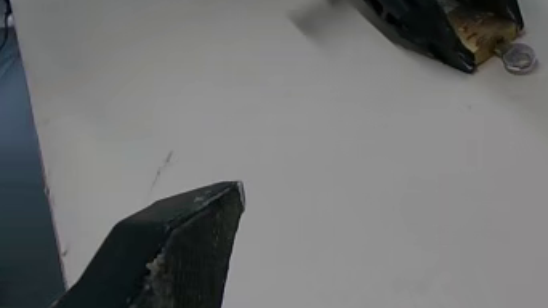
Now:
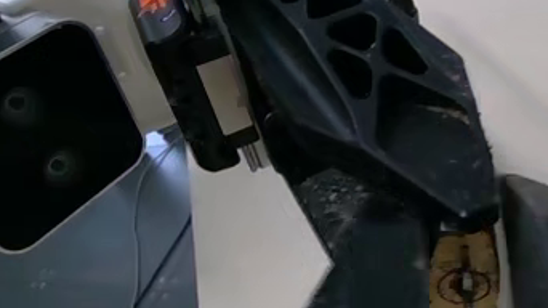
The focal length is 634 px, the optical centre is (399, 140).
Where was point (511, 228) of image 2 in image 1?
on the gripper
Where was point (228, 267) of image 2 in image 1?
[35, 61]
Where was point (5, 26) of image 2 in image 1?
out of view
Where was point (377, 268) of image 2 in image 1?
on the gripper
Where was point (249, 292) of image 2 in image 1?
[62, 82]
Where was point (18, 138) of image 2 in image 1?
out of view
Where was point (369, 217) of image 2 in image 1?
on the gripper
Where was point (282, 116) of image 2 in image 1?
on the gripper
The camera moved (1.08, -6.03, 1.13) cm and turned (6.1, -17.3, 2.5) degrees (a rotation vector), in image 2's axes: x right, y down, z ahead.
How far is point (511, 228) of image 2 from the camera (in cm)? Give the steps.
Same point in image 1: it moves with the camera, so can't triangulate
Depth by eye ≈ 8.3 cm
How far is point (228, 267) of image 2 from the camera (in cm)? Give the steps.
Same point in image 1: (35, 61)
Lens distortion: small
Corrected for the turn = (35, 61) rotated by (-6.1, 17.3, -2.5) degrees = (258, 145)
Parallax in y = 145 − 267 = -122 px
Pixels from centre = 145 − 140 = 5 px
Depth = (focal length × move down − pixels from centre × move ahead) / parallax = (634 × (-6.03) − 5 × 1.13) / (-122) = (-3823.02 − 5.65) / (-122) = -3828.67 / (-122) = 31.4 cm
